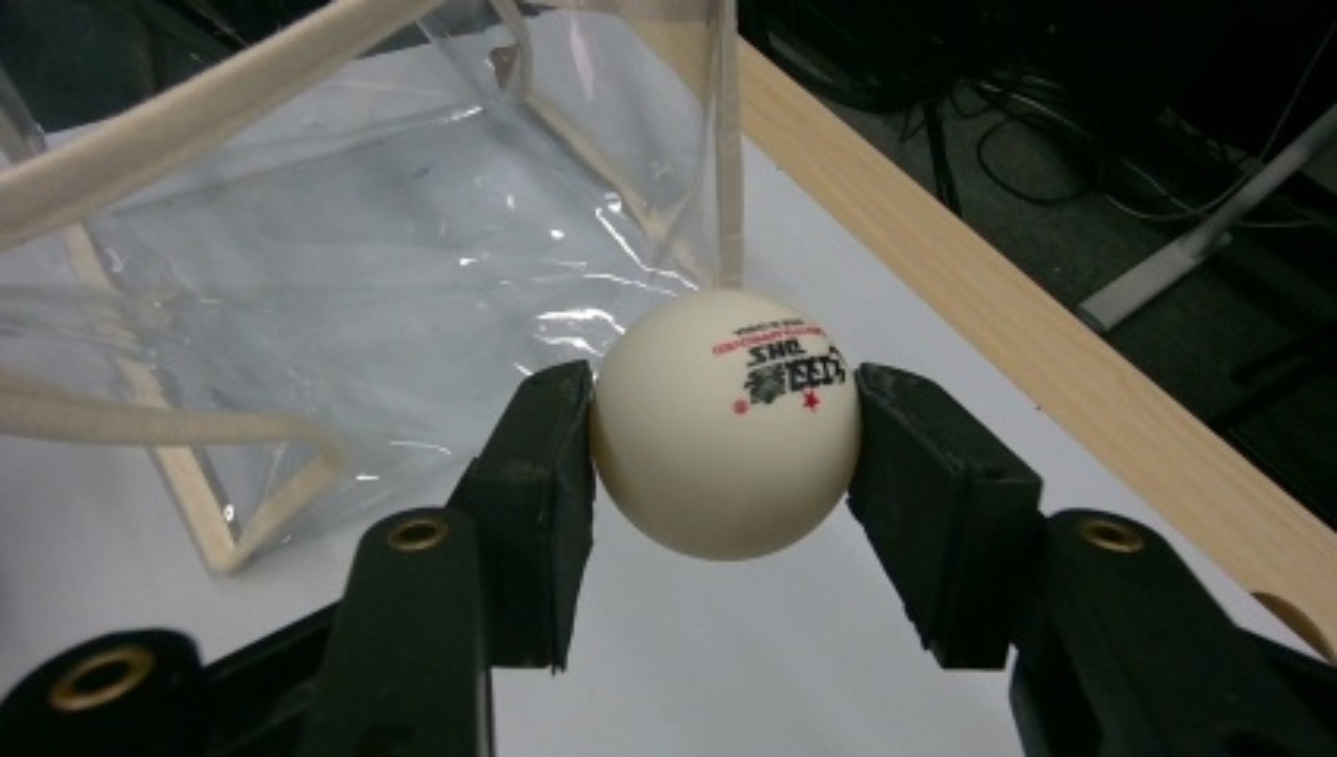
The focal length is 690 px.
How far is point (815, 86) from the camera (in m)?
1.516
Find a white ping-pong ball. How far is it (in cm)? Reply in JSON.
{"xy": [726, 399], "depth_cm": 8.0}
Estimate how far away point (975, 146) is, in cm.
149.3
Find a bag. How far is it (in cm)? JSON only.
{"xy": [335, 241], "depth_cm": 33.7}
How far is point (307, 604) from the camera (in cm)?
24.6
